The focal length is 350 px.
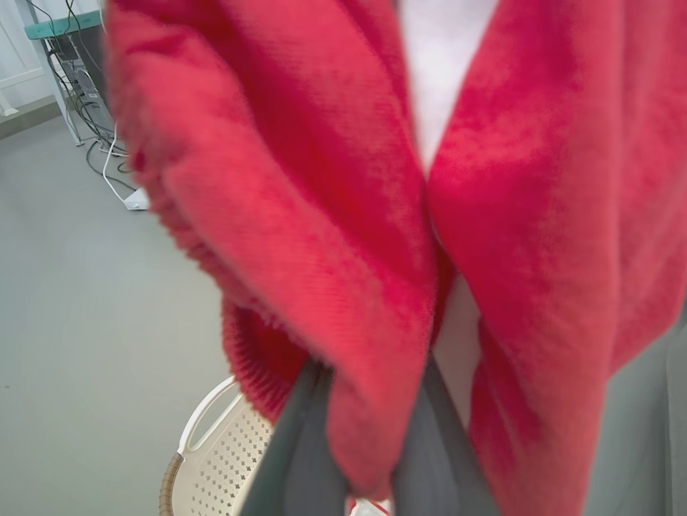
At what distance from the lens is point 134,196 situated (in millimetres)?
1173

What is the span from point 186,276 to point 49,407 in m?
0.349

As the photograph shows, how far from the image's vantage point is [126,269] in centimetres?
93.2

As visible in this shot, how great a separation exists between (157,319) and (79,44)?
1354 mm

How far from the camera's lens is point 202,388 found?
634 mm

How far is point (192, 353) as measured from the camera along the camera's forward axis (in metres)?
0.695

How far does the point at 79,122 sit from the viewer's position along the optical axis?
5.943 ft

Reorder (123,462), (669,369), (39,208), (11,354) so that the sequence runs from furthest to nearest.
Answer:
(39,208) → (11,354) → (123,462) → (669,369)

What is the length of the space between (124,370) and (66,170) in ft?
4.114

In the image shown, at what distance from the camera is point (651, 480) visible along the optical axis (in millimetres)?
408

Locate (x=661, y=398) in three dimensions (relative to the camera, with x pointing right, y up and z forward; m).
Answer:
(0.489, -0.217, 0.481)

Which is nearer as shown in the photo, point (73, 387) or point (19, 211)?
point (73, 387)

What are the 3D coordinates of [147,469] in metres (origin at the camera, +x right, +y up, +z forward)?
(-0.295, -0.320, 0.541)

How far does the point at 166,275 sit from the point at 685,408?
980 millimetres

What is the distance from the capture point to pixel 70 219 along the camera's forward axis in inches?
46.76

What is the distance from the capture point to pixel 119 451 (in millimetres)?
572

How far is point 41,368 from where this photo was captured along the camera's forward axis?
0.729m

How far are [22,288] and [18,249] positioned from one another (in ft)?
0.774

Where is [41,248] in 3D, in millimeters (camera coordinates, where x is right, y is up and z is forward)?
(-891, 29, 1078)

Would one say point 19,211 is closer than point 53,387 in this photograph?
No

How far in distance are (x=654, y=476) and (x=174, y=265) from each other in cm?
101.1

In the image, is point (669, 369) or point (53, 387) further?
point (53, 387)

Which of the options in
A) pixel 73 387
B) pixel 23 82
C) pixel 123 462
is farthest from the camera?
pixel 23 82
